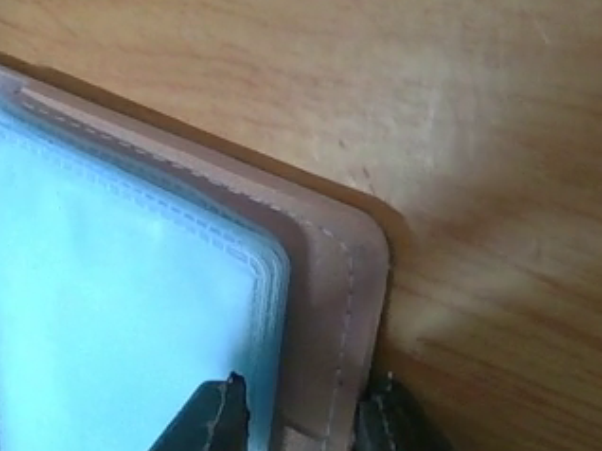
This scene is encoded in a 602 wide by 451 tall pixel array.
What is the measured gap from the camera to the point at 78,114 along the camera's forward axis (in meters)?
0.101

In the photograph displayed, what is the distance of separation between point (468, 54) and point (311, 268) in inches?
1.29

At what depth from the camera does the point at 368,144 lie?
8.0cm

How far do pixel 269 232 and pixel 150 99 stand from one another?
24 millimetres

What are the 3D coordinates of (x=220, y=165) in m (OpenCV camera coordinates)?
(-0.010, -0.007, 0.091)

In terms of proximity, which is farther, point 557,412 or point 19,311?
point 19,311

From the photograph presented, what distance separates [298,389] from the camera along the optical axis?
0.100 metres

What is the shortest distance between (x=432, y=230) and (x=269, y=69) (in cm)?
2.5

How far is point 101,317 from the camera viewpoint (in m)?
0.112

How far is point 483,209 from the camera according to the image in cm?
7.6

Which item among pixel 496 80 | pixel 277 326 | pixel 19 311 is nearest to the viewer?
pixel 496 80

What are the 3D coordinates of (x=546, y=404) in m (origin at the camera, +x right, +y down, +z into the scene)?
(0.027, 0.019, 0.083)

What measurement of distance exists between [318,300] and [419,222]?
17 mm

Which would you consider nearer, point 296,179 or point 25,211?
point 296,179

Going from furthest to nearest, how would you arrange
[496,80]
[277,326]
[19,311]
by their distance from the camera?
[19,311]
[277,326]
[496,80]

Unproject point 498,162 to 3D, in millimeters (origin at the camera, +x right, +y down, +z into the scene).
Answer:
(19, -6, 72)

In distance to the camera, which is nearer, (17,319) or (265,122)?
(265,122)

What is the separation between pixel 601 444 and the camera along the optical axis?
8.1 cm

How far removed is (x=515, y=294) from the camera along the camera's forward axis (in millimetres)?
78

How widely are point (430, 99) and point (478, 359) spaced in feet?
0.100

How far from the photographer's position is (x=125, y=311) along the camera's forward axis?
4.23 inches

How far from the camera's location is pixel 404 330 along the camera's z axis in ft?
0.293
